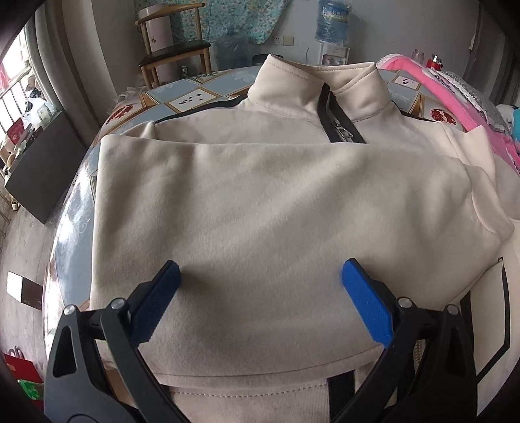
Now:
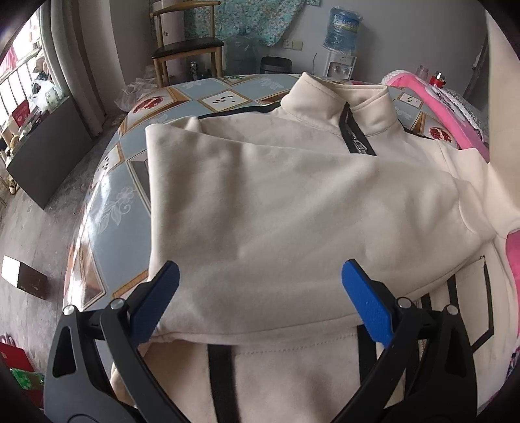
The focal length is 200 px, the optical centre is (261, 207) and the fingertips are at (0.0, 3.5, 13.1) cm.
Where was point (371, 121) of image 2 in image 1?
[359, 104]
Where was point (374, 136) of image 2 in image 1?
[363, 121]
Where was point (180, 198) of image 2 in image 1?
[118, 216]
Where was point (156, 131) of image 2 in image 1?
[107, 142]
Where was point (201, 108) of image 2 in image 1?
[167, 110]
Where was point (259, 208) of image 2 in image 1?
[206, 221]
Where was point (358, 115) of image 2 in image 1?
[342, 99]
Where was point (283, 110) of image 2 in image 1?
[250, 101]
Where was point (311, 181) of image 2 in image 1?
[275, 182]
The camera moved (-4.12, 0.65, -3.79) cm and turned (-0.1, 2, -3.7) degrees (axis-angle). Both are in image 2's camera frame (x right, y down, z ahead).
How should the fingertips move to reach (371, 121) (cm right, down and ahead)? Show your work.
In image 1: (359, 104)
Lens distortion: too large to triangulate
Depth by eye: about 24.7 cm
Right of the camera: about 16.6 cm
Down from the camera: about -12.9 cm
Offset = (right, down, depth) - fingertips = (16.6, -12.9, 24.7) - (0.0, 3.5, 13.1) = (16.6, -16.4, 11.6) cm
Between the fingers? no
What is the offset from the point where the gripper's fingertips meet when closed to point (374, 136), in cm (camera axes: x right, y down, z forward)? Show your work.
In image 1: (363, 121)
Lens distortion: too large to triangulate
Depth by eye: about 24.2 cm
Right of the camera: about 16.3 cm
Down from the camera: about -10.3 cm
Offset = (right, down, depth) - fingertips = (16.3, -10.3, 24.2) - (0.0, 3.5, 13.1) = (16.3, -13.8, 11.1) cm
Between the fingers? no
